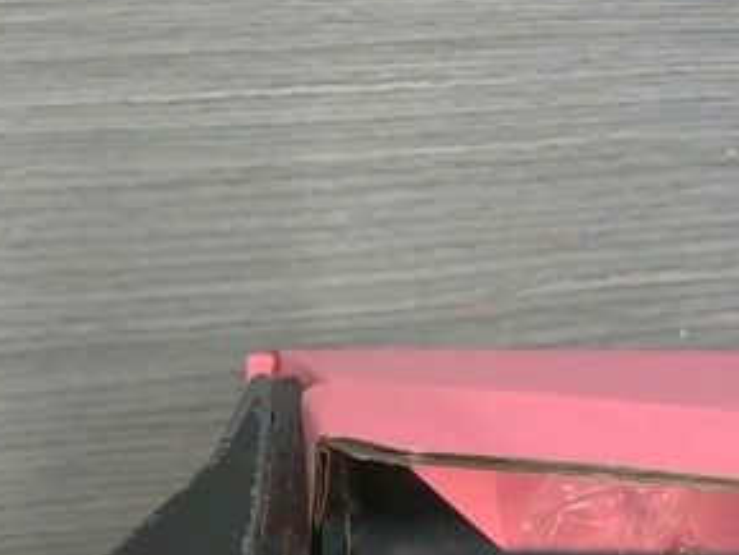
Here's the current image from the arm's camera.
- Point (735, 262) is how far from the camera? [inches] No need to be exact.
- 9 in
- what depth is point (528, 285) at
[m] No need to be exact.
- 0.23 m
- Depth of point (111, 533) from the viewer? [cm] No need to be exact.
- 20 cm
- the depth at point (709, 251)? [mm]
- 237 mm
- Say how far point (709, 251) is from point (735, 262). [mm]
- 6 mm
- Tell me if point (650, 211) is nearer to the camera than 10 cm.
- no
